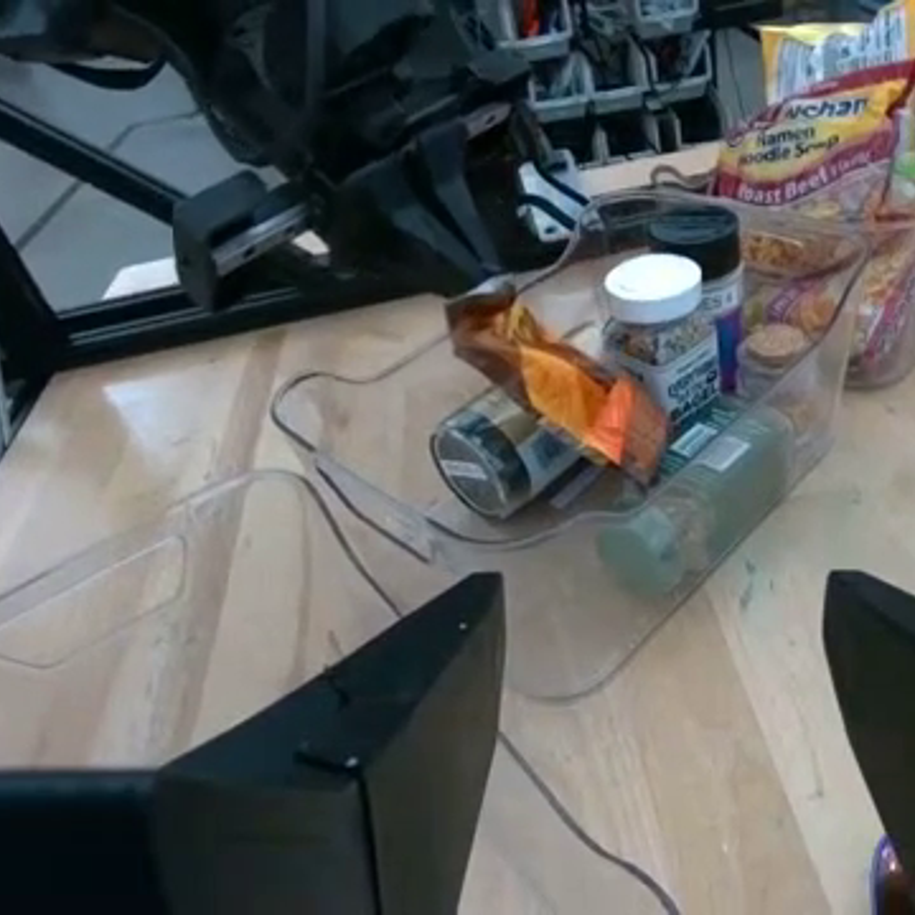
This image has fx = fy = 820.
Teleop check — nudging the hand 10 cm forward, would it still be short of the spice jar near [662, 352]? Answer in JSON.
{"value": true}

